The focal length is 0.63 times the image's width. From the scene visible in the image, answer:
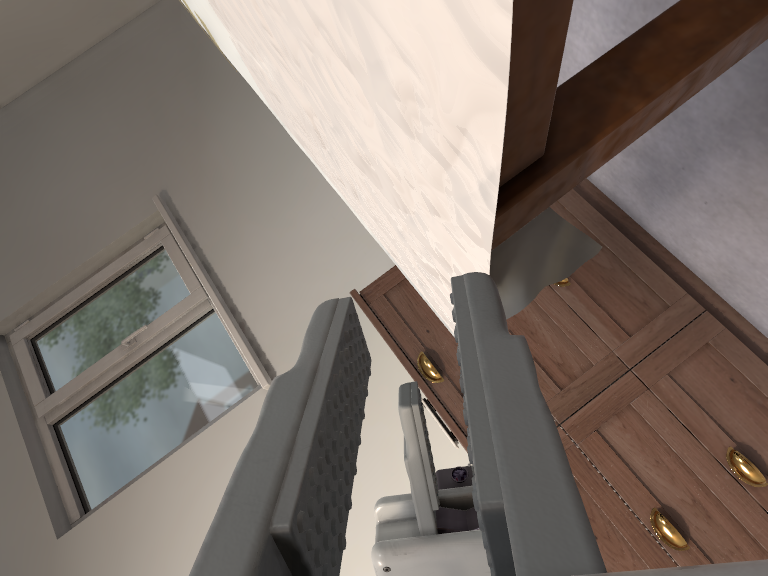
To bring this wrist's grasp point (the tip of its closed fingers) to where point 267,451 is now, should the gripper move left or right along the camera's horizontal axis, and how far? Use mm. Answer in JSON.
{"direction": "left", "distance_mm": 28}

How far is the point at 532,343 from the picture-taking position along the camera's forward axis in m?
1.346

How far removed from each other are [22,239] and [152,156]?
753mm

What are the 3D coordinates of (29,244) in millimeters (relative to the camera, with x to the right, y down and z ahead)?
(-1731, -212, 2383)

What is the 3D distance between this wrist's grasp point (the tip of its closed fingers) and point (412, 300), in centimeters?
131.1

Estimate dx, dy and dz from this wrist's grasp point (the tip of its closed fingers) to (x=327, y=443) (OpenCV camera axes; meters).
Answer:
(-0.018, 0.026, -0.055)

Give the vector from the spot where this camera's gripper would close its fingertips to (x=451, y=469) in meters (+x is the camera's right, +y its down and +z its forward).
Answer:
(0.037, 0.118, 0.177)

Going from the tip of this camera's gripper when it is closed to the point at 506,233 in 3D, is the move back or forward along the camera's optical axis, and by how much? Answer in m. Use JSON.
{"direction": "forward", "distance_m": 0.190}

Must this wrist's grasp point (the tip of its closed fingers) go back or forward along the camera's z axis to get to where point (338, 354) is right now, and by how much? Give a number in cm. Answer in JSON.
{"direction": "back", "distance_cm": 3.7}

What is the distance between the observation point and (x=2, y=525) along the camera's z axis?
1914 millimetres

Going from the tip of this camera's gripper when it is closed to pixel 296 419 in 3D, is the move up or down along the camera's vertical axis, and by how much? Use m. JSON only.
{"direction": "down", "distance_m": 0.022}

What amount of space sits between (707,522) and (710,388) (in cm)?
31.4

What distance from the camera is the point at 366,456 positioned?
5.725 feet

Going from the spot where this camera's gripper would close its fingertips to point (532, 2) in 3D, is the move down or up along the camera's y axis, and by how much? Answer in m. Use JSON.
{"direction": "up", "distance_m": 0.115}

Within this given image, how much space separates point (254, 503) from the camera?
73 mm

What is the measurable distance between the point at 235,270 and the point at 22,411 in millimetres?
1113

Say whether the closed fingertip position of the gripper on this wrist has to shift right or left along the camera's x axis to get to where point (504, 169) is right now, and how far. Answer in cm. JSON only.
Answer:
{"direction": "right", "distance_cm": 6.4}

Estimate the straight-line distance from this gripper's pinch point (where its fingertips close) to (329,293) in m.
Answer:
1.859

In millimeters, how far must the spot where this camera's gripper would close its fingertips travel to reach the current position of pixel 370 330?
1766

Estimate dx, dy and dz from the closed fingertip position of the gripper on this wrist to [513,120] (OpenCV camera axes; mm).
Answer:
(60, -90, 109)
